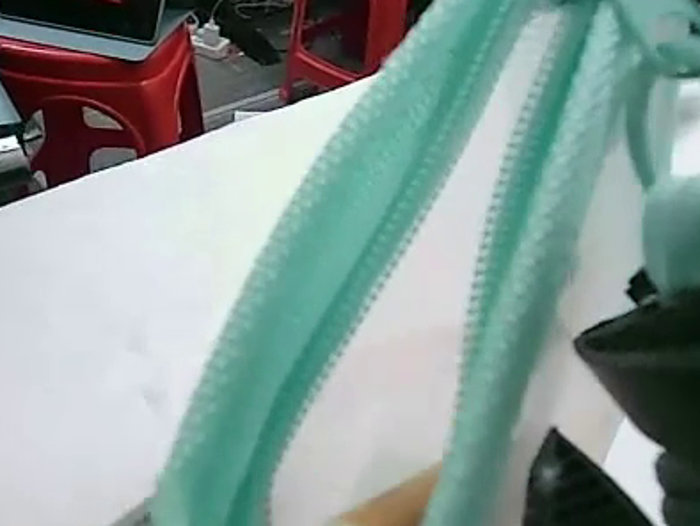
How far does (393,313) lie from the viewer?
376 mm

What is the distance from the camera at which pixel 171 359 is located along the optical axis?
0.334m

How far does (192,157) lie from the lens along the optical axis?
1.456 feet

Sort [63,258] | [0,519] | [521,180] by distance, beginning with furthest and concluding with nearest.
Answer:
[63,258] → [0,519] → [521,180]

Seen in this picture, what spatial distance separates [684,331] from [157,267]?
31.3 cm

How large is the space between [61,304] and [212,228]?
0.276 feet

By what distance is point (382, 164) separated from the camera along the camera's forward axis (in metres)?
0.115

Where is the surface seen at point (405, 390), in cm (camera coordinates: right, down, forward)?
(2.4, 5.4, 34.1)

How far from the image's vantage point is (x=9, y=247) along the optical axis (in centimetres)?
37.7

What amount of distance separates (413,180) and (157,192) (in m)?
0.320

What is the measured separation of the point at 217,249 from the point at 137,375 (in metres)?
0.085

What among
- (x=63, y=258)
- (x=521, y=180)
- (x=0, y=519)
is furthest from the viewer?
(x=63, y=258)

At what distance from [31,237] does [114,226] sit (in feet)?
0.130

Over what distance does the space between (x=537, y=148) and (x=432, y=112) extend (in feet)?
0.052

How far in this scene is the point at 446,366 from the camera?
1.155 ft

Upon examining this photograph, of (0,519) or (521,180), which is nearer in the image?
(521,180)

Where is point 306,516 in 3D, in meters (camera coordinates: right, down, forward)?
(-0.016, 0.093, 0.291)

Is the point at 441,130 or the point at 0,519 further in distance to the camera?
the point at 0,519

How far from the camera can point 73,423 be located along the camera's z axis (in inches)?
12.02

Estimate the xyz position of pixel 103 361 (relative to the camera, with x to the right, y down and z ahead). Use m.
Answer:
(-0.103, 0.041, 0.330)

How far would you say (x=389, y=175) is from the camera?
4.55 inches

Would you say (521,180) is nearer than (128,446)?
Yes

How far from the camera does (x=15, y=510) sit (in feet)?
0.906
